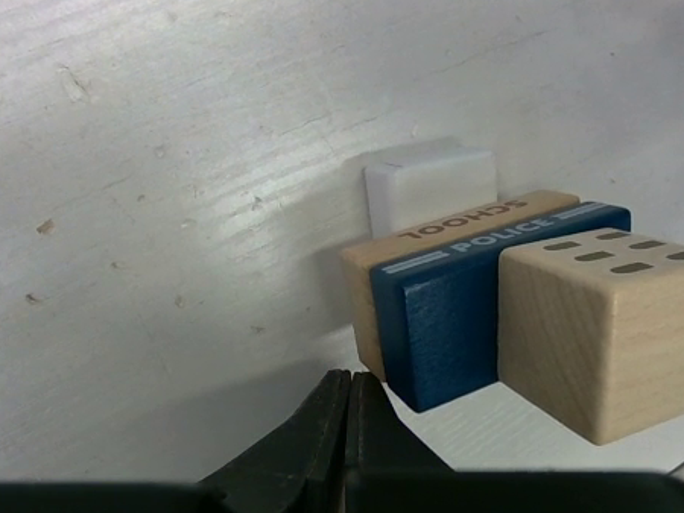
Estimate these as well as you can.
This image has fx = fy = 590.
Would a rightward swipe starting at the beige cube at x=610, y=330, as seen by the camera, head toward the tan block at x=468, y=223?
no
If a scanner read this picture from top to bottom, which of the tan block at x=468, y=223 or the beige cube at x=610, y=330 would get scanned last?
the beige cube
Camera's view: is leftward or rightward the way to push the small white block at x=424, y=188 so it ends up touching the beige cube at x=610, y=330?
rightward
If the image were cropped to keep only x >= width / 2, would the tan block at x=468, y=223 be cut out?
no
